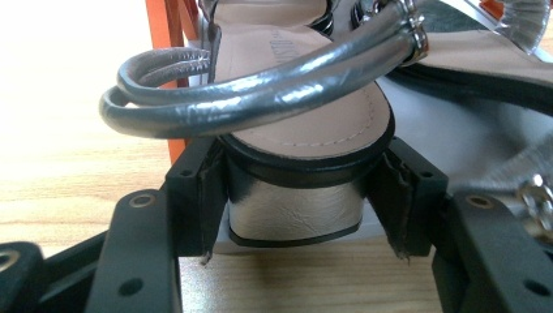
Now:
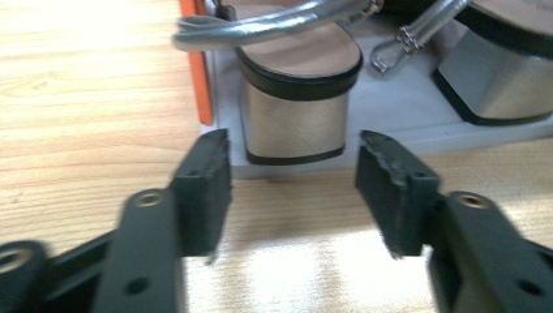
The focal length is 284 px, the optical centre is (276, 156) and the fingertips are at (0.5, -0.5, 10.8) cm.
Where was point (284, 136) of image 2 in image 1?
[279, 220]
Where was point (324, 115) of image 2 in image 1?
[331, 199]
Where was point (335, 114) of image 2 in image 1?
[347, 195]
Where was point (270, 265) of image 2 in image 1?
out of view
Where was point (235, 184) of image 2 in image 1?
[217, 259]
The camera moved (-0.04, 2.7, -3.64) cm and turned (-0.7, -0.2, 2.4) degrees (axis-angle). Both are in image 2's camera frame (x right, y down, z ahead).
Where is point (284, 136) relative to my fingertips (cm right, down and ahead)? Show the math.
Same point in image 1: (279, 220)
Lens distortion: small
With the camera's turn undone = (279, 220) rotated by (0.7, 0.2, -2.4) degrees = (283, 216)
Parallax in y = 216 - 136 = 80 px
Pixels from centre = 216 - 156 = 60 px
Depth = (focal length · move down - pixels from centre · move ahead) / parallax = (284 · 2.7 - 60 · (-3.64)) / 80 = (766.8 - (-218.4)) / 80 = 985.2 / 80 = 12.3 cm
Right of the camera = (x - centre x) · depth / focal length = (284 - 276) · 12.3 / 284 = 0.3 cm
Down from the camera = (y - centre y) · depth / focal length = (136 - 156) · 12.3 / 284 = -0.9 cm
From the fingertips = (right, down, depth) - fingertips = (0.3, -0.9, 12.3) - (0.5, -0.5, 10.8) = (-0.2, -0.4, 1.5) cm
Between the fingers? no
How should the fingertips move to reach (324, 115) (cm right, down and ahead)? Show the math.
Same point in image 1: (331, 199)
Lens distortion: small
With the camera's turn undone = (331, 199) rotated by (0.7, 0.2, -2.4) degrees = (334, 193)
Parallax in y = 193 - 115 = 78 px
Pixels from centre = 193 - 156 = 37 px
Depth = (focal length · move down - pixels from centre · move ahead) / parallax = (284 · 2.7 - 37 · (-3.64)) / 78 = (766.8 - (-134.68)) / 78 = 901.48 / 78 = 11.6 cm
Right of the camera = (x - centre x) · depth / focal length = (324 - 276) · 11.6 / 284 = 2.0 cm
Down from the camera = (y - centre y) · depth / focal length = (115 - 156) · 11.6 / 284 = -1.7 cm
From the fingertips = (right, down, depth) - fingertips = (2.0, -1.7, 11.6) - (0.5, -0.5, 10.8) = (1.5, -1.2, 0.8) cm
Between the fingers? maybe
